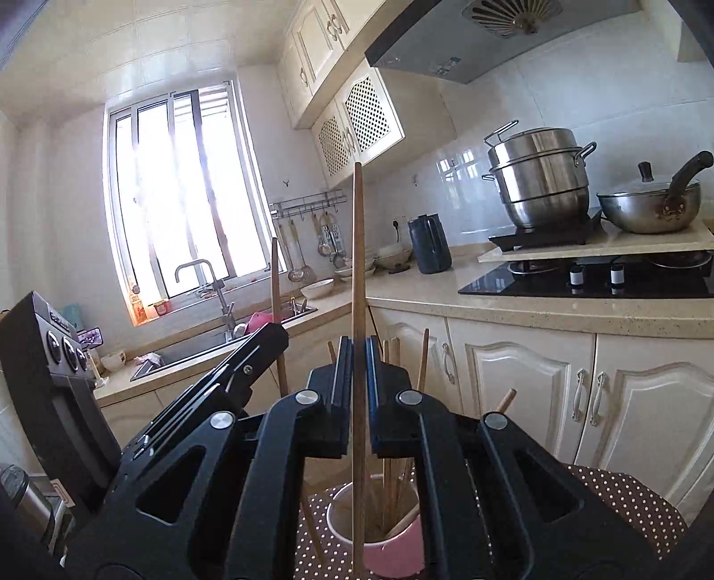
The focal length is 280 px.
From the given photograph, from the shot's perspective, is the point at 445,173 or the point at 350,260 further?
the point at 350,260

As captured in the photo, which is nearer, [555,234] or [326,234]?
[555,234]

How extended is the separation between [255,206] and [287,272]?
426 mm

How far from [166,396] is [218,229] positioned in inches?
37.69

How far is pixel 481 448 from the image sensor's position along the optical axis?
5.9 cm

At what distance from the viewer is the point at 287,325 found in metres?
0.928

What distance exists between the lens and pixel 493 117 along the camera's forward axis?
2.860 ft

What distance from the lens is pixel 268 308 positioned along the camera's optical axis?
137.0 cm

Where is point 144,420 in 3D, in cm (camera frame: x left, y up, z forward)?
(72.5, -49.6, 61.6)

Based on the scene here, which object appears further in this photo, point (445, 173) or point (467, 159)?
point (445, 173)

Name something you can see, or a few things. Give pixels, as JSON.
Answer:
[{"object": "pink cup", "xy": [393, 556]}, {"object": "brown polka-dot worktop", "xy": [625, 495]}]

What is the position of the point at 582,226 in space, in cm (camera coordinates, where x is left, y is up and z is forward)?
(-52.4, 11.2, 47.6)

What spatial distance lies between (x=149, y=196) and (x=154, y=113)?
592 millimetres

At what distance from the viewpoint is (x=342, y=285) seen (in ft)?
4.548

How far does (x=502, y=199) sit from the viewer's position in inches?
25.75

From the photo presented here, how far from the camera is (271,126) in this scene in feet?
4.634

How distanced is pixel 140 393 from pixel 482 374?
41.12 inches

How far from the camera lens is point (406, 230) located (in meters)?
1.612
